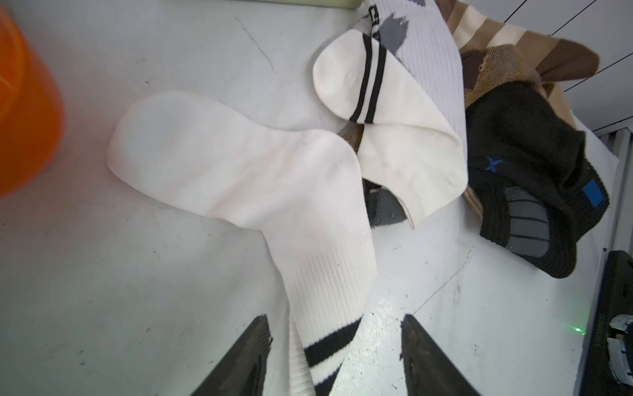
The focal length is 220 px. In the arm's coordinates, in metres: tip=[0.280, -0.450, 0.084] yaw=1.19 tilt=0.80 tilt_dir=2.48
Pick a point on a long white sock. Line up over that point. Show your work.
Long white sock: at (239, 171)
Where the gripper would land: (305, 306)
Error right in the picture ≈ -0.049 m
Error up in the picture ≈ 0.085 m
Picture right, in the arm's axes = (cos(yaw), sin(yaw)) = (cos(1.19), sin(1.19)) = (0.372, 0.928)
Picture up, in the arm's axes = (-sin(yaw), cos(yaw)) = (-0.928, 0.372)
Move = error right · picture right + error up · picture up = -0.049 · (0.372, 0.928) + 0.085 · (-0.928, 0.372) = (-0.097, -0.014) m
New position = tip + move = (0.280, -0.450) + (-0.097, -0.014) = (0.183, -0.464) m
Length of the move = √((-0.097)² + (-0.014)²) = 0.098 m
Lined up before the move (within 0.02 m)? 0.098 ≥ 0.02, so no
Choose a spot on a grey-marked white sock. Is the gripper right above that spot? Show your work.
Grey-marked white sock: at (424, 33)
Where the gripper would land: (305, 306)
Error right in the picture ≈ 0.095 m
Error up in the picture ≈ 0.207 m
Picture right, in the arm's axes = (cos(yaw), sin(yaw)) = (cos(1.19), sin(1.19)) = (0.372, 0.928)
Picture up, in the arm's axes = (-sin(yaw), cos(yaw)) = (-0.928, 0.372)
Move = error right · picture right + error up · picture up = 0.095 · (0.372, 0.928) + 0.207 · (-0.928, 0.372) = (-0.157, 0.165) m
New position = tip + move = (0.280, -0.450) + (-0.157, 0.165) = (0.123, -0.285) m
Length of the move = √((-0.157)² + 0.165²) = 0.228 m
Lined up (within 0.02 m)? 0.228 ≥ 0.02, so no
